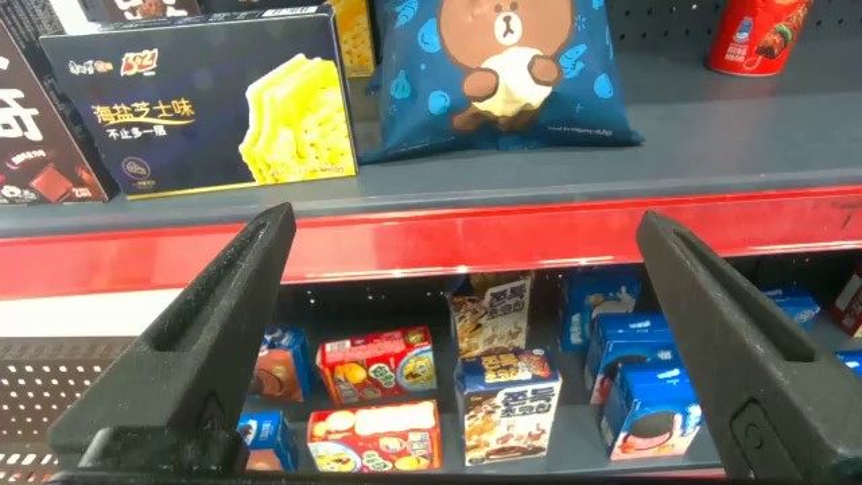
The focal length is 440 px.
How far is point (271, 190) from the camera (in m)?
0.289
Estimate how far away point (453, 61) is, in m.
0.264
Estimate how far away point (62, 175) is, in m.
0.281
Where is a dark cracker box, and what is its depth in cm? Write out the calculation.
Position in the image: (201, 100)
Endpoints: (80, 115), (344, 88)
Span in pixels = √((344 - 80)² + (115 - 88)²) = 265 px
Real span ≈ 15.7 cm
Distance = focal length × real span / span in pixels = 440 × 15.7 / 265 = 26.1 cm
